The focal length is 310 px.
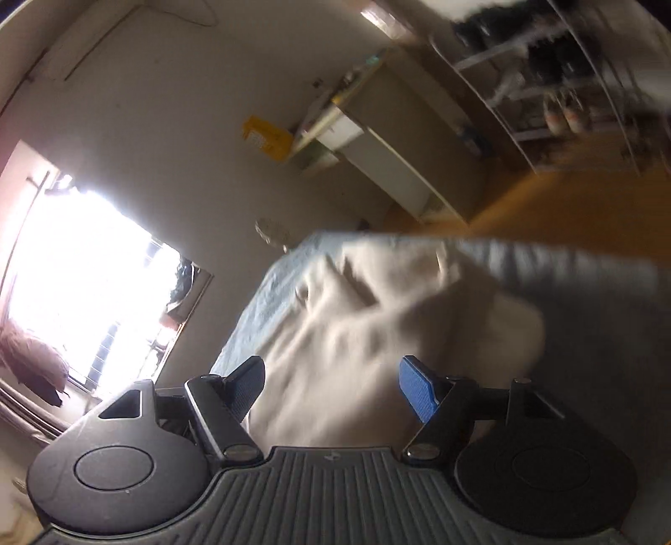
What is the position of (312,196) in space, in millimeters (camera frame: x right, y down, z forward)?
(-112, -507, 1689)

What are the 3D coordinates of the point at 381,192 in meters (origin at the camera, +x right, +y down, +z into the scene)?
(0.285, -0.553, 1.734)

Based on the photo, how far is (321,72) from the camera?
127.2cm

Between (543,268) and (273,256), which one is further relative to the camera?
(273,256)

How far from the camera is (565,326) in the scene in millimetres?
199

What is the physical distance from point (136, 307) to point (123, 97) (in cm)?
158.8

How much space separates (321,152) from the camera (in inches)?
49.61

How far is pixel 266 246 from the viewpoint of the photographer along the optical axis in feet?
5.520

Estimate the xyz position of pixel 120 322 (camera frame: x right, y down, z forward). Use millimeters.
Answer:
(-1737, 279, 2134)

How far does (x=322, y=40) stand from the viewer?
3.471ft

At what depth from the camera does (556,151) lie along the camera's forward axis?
836mm

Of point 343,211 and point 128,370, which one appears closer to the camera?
point 343,211

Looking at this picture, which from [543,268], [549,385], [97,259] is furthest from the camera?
[97,259]

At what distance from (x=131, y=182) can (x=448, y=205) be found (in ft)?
5.315

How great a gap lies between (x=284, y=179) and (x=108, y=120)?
3.854 ft

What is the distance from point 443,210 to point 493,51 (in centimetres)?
73.4

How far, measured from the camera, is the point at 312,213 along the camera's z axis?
1.708 m

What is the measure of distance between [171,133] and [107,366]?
199.8cm

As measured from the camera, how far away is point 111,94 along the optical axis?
1256 mm

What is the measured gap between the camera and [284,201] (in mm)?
1656

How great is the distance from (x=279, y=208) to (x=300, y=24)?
38.83 inches

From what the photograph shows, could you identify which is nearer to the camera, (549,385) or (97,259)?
(549,385)

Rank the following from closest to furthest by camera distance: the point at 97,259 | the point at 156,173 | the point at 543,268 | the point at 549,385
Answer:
the point at 549,385
the point at 543,268
the point at 156,173
the point at 97,259
